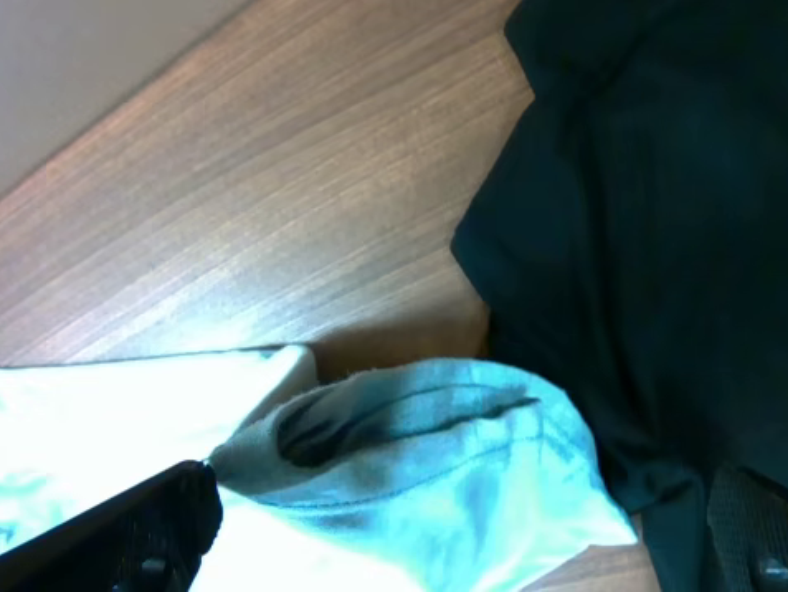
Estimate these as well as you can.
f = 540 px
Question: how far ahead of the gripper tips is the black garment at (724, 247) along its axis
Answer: Still 9.3 inches.

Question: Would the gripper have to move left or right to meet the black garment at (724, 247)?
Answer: The black garment at (724, 247)? right.

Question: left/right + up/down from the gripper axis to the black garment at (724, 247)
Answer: Move the gripper 6.2 inches right and 1.5 inches down.

